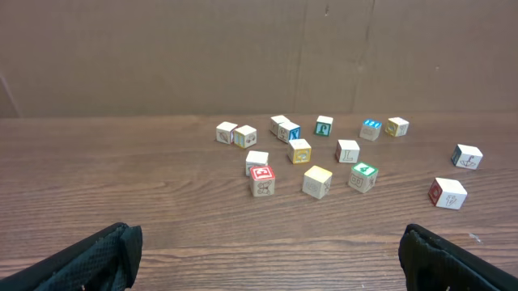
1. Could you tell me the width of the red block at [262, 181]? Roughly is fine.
Approximately 3 centimetres
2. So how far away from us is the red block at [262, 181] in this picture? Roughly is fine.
Approximately 36 centimetres
